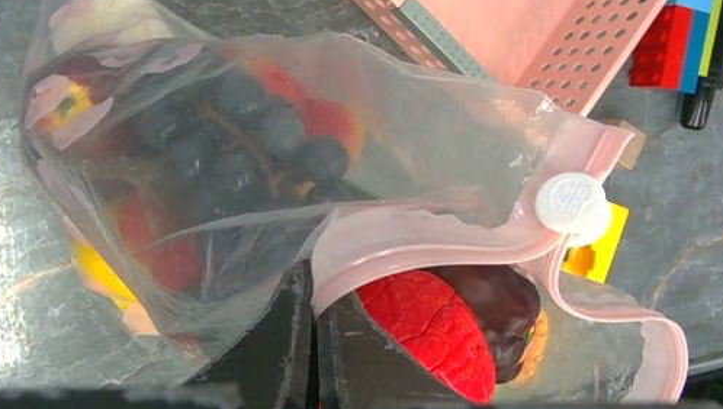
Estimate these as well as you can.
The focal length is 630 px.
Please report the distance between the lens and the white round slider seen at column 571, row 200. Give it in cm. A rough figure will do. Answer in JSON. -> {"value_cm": 15}
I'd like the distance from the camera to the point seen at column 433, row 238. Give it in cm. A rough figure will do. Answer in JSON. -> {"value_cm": 14}
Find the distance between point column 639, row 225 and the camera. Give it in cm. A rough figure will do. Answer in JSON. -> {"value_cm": 56}
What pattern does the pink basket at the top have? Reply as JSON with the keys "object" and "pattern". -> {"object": "pink basket", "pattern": "rows of small holes"}
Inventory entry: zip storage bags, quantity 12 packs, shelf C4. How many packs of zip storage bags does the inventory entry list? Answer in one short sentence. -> The entry lists 12 packs of zip storage bags.
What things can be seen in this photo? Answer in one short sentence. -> There is a clear bag with a pink edge holding dark grapes and other fruit-like items, a pink basket with holes, some colorful blocks, a black marker-like object and dark gripper fingers.
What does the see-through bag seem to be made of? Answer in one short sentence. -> The bag seems to be made of thin, frosted plastic.
